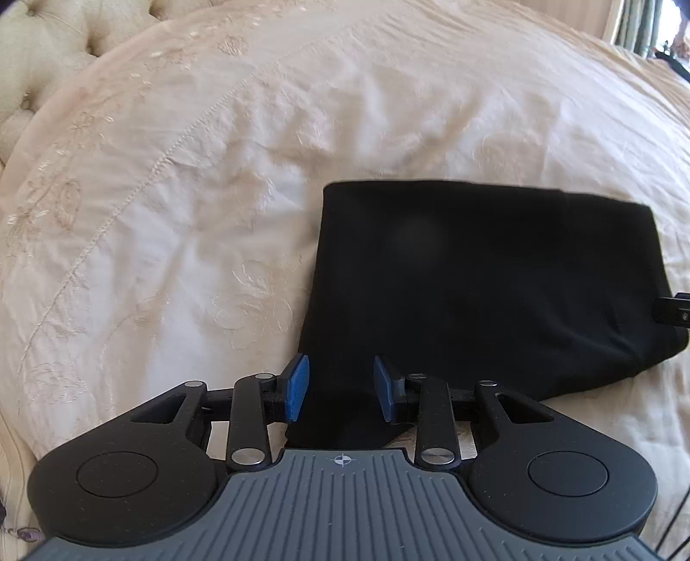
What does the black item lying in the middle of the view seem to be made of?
It seems to be made of soft fabric.
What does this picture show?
A robot gripper with blue-tipped fingers is in front of a folded black piece of cloth lying on a pale, patterned bedspread.
Say the depth of the bedspread at (x=215, y=194). Answer in a sentence.
The bedspread at (x=215, y=194) is at a depth of 0.24 m.
What's the distance to the spot at pixel (x=535, y=187) from the camera position? Answer in a sentence.
The camera sees the spot at pixel (x=535, y=187) at a depth of 0.22 m.
Depth reading at the spot at pixel (x=136, y=90)? Answer in a sentence.
The scene depth at the spot at pixel (x=136, y=90) is 0.24 m.
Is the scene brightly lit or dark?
Brightly lit
